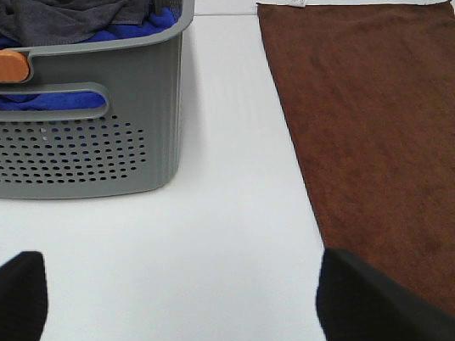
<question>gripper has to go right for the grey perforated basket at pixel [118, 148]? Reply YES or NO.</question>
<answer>NO</answer>
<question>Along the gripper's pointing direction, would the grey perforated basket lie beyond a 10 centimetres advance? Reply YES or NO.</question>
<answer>YES</answer>
